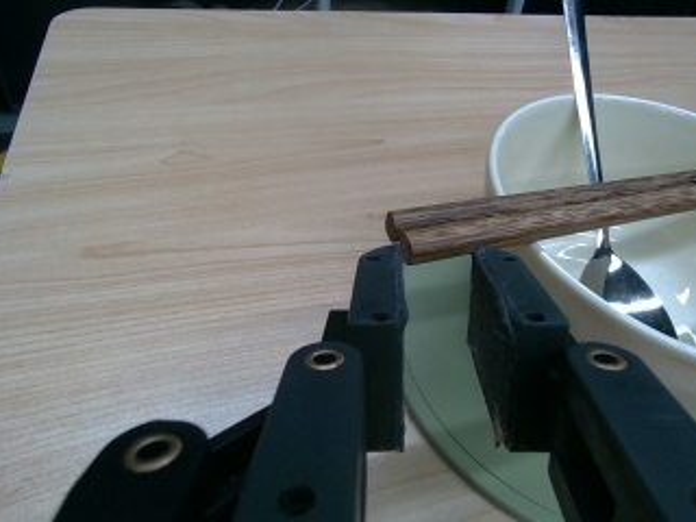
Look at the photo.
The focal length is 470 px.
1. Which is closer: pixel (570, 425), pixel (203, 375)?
It looks like pixel (570, 425) is nearer.
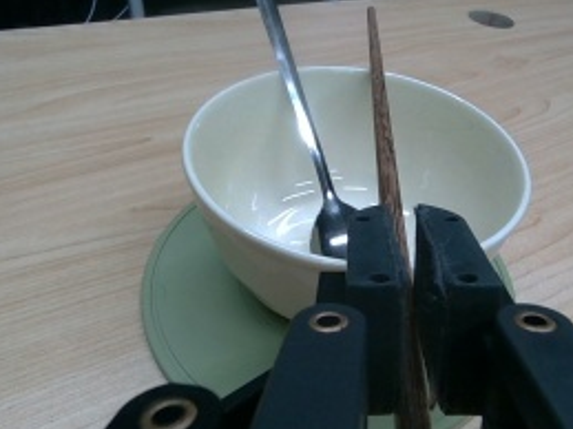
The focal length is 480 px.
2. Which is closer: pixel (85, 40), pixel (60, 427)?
It looks like pixel (60, 427) is nearer.
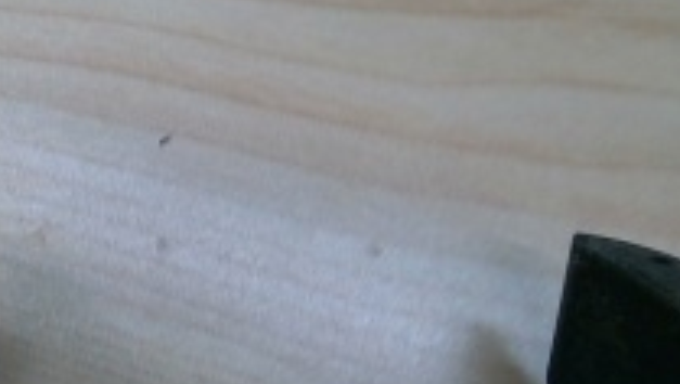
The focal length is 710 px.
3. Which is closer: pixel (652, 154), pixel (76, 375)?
It looks like pixel (76, 375) is nearer.
